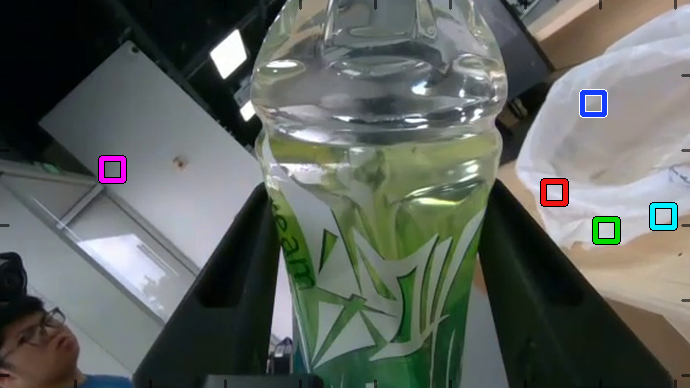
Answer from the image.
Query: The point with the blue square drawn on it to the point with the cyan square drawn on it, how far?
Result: approximately 0.254 meters
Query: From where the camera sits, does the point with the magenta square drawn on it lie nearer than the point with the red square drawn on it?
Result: no
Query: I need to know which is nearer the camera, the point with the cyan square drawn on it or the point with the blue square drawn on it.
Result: the point with the cyan square drawn on it
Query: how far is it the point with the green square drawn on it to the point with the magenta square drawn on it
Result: approximately 3.649 meters
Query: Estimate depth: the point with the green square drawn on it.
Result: approximately 0.440 meters
